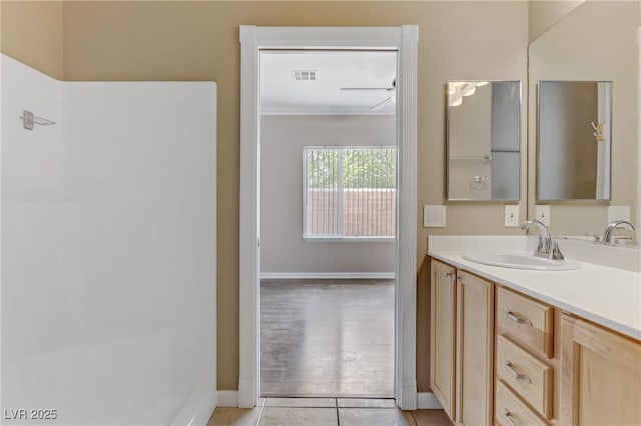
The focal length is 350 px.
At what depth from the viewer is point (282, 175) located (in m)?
5.48

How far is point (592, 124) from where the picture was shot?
164cm

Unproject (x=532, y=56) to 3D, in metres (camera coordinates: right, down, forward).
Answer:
(1.19, -0.88, 1.97)

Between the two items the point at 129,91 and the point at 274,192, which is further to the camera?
the point at 274,192

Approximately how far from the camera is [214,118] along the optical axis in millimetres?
1967

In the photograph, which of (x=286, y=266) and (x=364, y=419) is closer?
(x=364, y=419)

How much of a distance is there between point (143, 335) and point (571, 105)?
8.53 feet

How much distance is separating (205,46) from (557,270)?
2.08 m

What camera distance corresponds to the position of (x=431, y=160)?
2016mm

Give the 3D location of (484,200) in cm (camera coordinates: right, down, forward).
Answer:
(94, -7, 201)

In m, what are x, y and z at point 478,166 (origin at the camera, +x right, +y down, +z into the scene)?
(0.90, -0.27, 2.00)

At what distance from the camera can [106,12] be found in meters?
1.98

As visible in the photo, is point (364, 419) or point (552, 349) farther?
point (364, 419)

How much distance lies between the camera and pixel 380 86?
414cm

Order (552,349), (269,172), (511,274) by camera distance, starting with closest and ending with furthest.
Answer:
1. (552,349)
2. (511,274)
3. (269,172)

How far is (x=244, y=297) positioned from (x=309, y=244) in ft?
11.7

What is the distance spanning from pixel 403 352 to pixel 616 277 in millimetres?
1095

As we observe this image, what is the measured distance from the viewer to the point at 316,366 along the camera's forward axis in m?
2.52

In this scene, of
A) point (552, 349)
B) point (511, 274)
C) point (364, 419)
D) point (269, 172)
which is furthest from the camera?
point (269, 172)

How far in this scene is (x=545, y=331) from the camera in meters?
1.05

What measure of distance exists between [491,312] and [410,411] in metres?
0.98

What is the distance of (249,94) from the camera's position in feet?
6.48

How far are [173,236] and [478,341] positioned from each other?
162 centimetres
